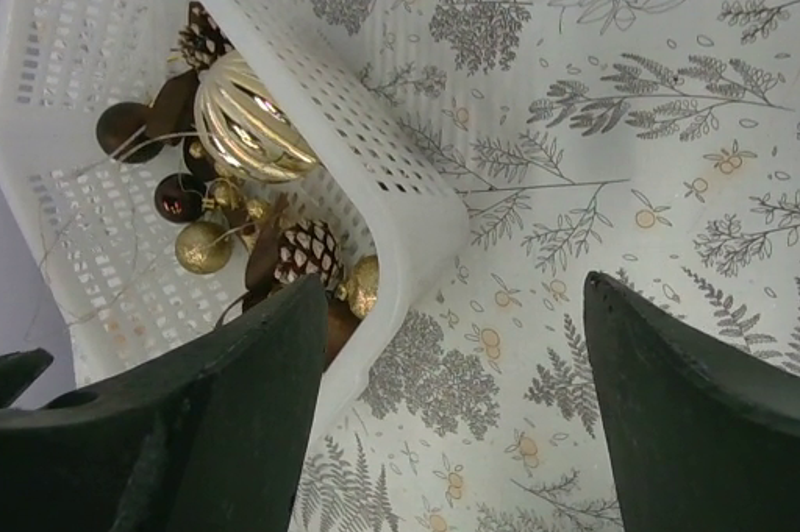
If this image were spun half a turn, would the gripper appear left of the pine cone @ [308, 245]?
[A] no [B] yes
[B] yes

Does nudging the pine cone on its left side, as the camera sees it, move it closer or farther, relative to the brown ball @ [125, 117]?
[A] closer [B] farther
[B] farther

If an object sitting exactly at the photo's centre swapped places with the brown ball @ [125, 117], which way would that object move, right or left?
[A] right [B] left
[B] left

